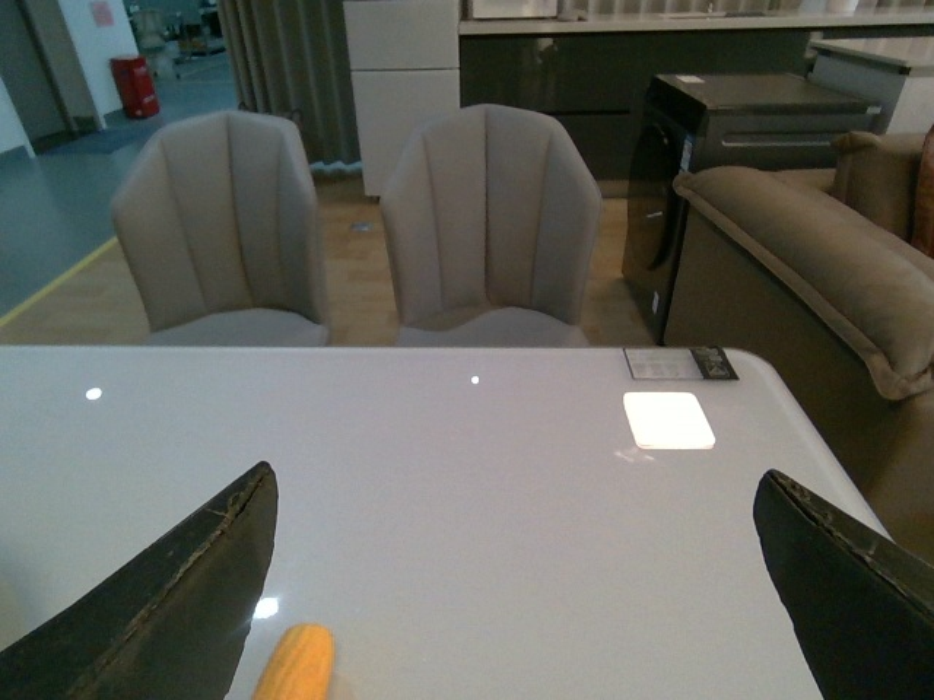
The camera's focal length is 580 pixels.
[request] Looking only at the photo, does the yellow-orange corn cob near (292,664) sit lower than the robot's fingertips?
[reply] yes
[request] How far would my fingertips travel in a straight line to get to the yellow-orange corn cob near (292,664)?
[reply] 357 mm
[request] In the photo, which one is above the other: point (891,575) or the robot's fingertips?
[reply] the robot's fingertips
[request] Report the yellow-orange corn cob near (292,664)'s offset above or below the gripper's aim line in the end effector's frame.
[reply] down: 298 mm
